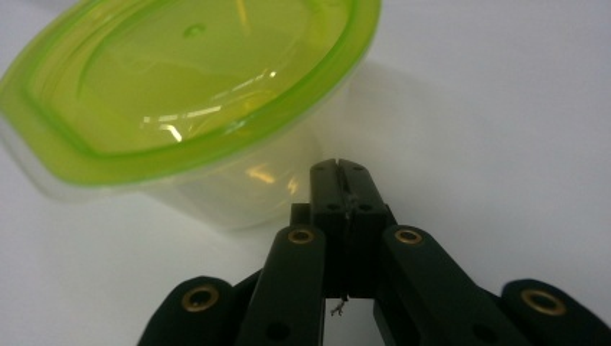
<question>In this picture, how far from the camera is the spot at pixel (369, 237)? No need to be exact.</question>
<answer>I'd estimate 8 cm.</answer>
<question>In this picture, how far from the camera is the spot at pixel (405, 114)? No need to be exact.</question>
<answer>I'd estimate 15 cm.</answer>
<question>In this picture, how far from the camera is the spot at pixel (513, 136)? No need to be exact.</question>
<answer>I'd estimate 13 cm.</answer>
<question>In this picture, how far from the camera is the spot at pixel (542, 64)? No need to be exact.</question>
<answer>I'd estimate 15 cm.</answer>
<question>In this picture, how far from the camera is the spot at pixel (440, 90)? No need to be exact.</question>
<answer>I'd estimate 15 cm.</answer>
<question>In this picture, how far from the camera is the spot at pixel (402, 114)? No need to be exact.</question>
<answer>I'd estimate 15 cm.</answer>
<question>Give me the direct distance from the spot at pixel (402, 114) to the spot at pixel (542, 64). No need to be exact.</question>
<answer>Around 8 cm, point to point.</answer>
